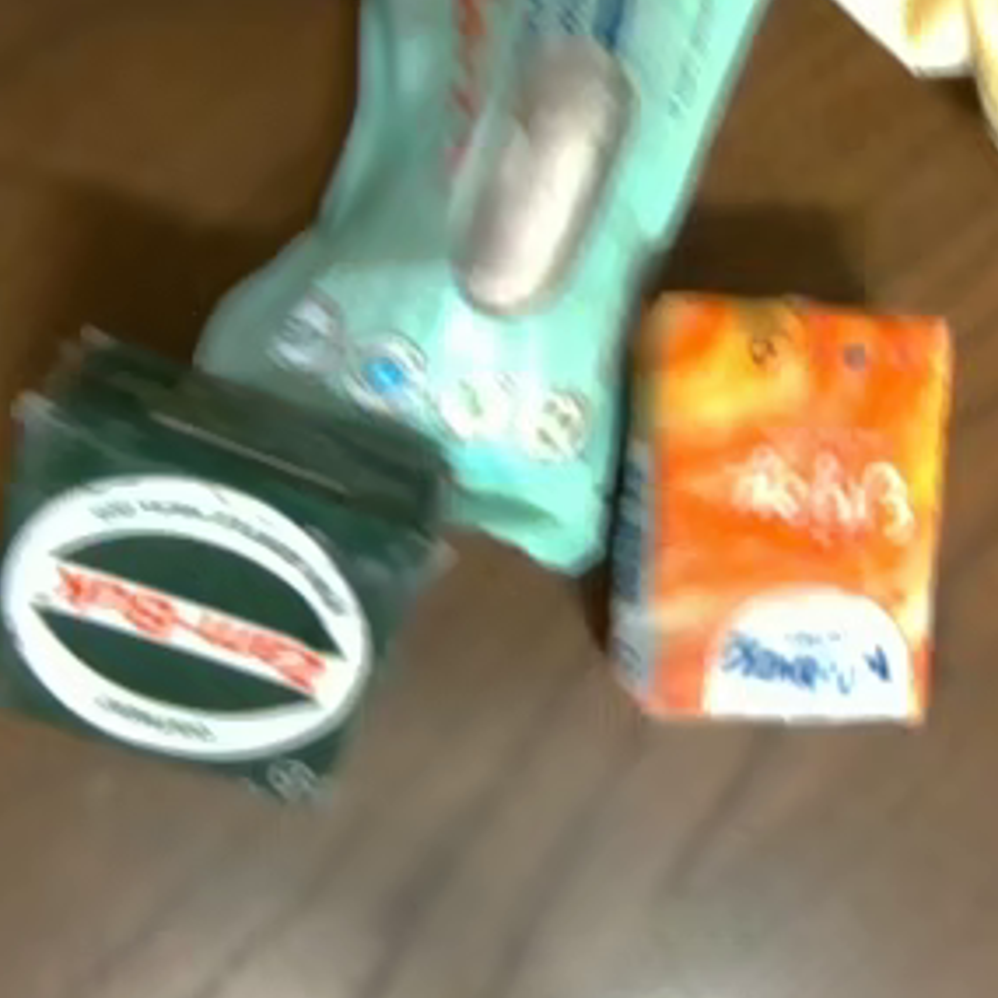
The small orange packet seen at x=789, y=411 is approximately 5.3cm in width.
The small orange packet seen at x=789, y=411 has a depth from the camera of 19.2cm.
